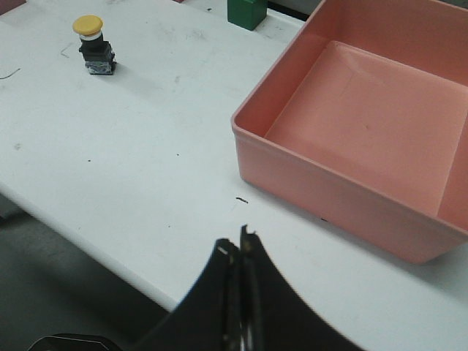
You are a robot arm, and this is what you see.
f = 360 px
How wide should I open the fingers to get around the yellow cap at x=88, y=25? Measure in cm.
=> 3.8 cm
Estimate depth: the yellow cap at x=88, y=25. Measure in cm.
=> 46.7 cm
depth check: the pink bin at x=352, y=131 vs the green cube at x=246, y=14, which is farther
=> the green cube
